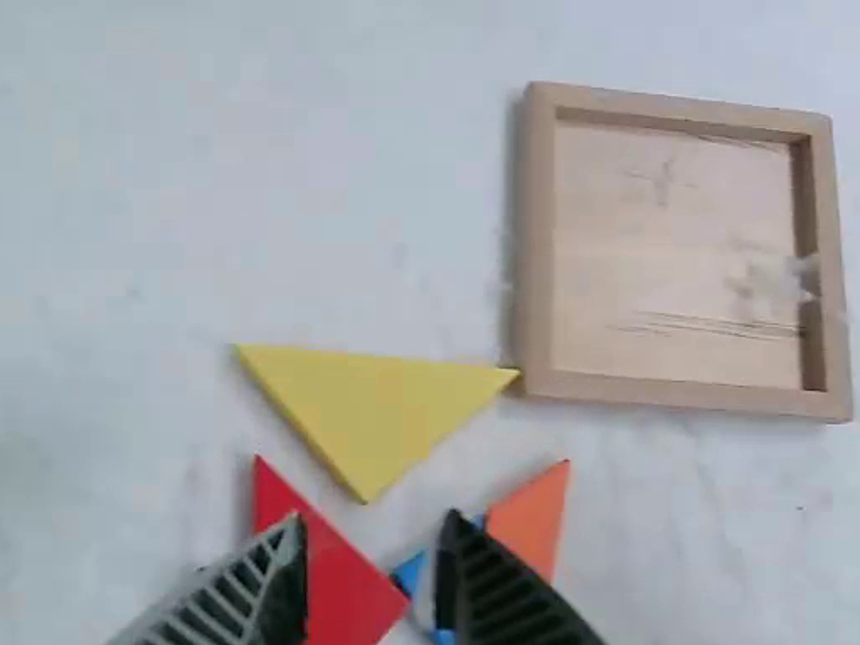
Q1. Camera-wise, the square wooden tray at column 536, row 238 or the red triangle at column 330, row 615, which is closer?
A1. red triangle

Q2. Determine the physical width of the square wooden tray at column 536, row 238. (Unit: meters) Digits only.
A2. 0.126

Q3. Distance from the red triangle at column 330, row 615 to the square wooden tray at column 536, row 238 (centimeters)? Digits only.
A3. 14.9

